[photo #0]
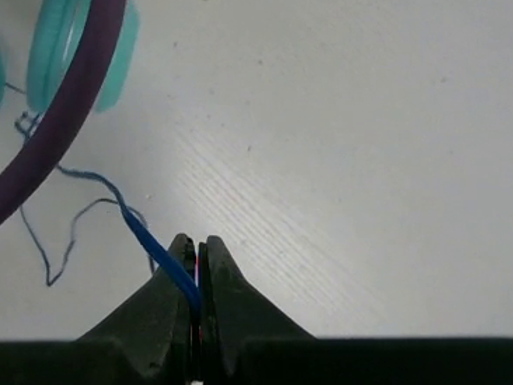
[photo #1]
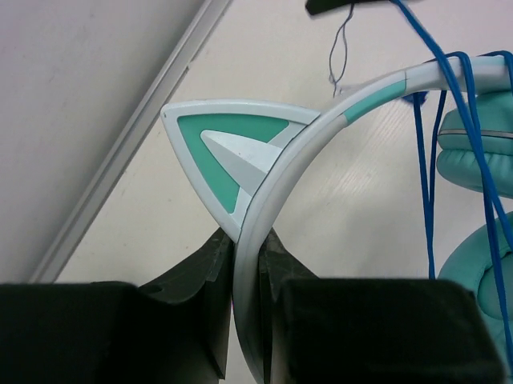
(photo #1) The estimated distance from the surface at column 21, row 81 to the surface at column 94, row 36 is 11 centimetres.
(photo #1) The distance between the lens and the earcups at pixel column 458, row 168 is 13 centimetres.
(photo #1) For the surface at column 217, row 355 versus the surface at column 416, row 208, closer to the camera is the surface at column 217, row 355.
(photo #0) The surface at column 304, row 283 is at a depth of 49 centimetres.
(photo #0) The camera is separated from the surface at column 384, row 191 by 50 centimetres.
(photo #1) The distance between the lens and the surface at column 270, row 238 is 12 centimetres.
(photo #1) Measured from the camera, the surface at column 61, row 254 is 55 centimetres away.
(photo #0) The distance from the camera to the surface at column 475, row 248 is 52 centimetres.
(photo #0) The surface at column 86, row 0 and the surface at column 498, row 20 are 38 centimetres apart.
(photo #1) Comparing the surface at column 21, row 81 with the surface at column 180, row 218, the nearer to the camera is the surface at column 21, row 81.
